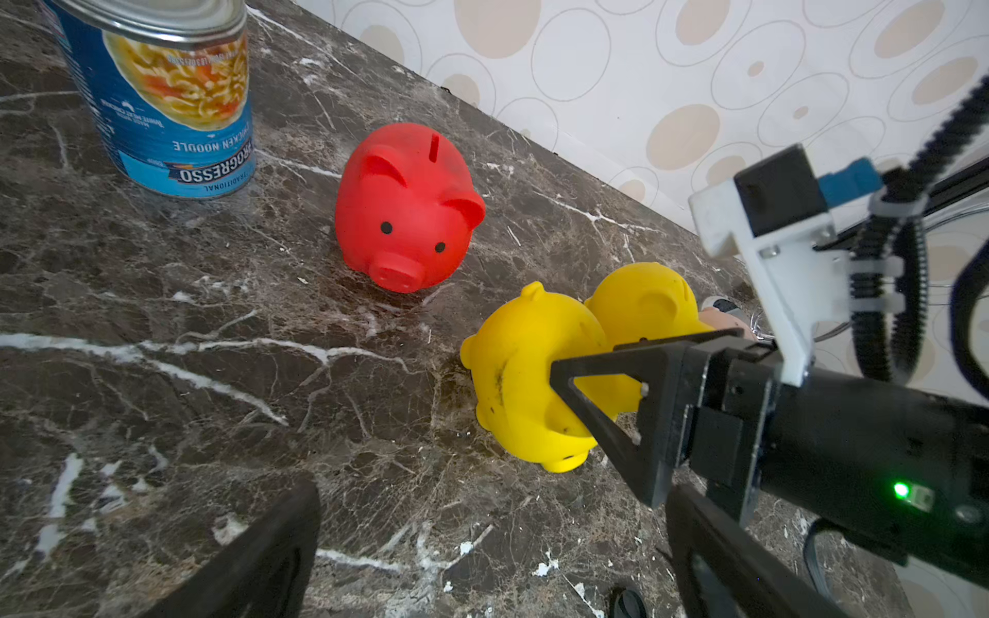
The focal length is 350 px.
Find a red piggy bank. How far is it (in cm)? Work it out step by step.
Location: (410, 204)
Endpoints: (371, 277), (442, 136)
Apparent size = √((442 - 371)² + (277 - 136)²) = 158 px
Physical size ≈ 10.6 cm
Depth = focal length × physical size / apparent size = 350 × 10.6 / 158 = 23.5 cm
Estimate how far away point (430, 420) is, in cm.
26.2
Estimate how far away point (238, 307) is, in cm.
23.3
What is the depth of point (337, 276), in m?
0.28
